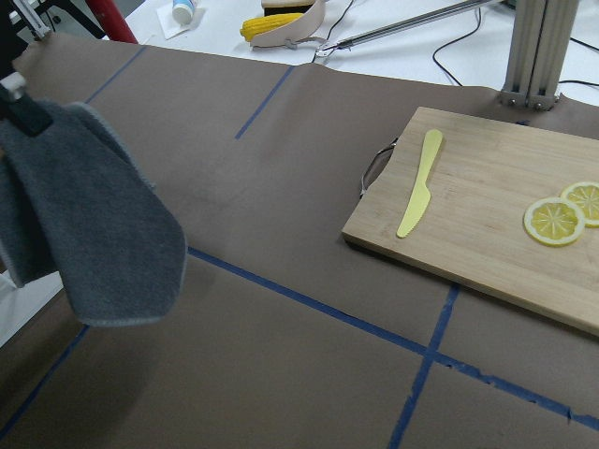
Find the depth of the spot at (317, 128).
26.6 inches.
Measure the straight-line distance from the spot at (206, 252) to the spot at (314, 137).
9.5 inches.
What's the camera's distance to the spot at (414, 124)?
23.9 inches.
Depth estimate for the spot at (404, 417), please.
16.1 inches.
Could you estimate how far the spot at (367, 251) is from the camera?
20.7 inches.
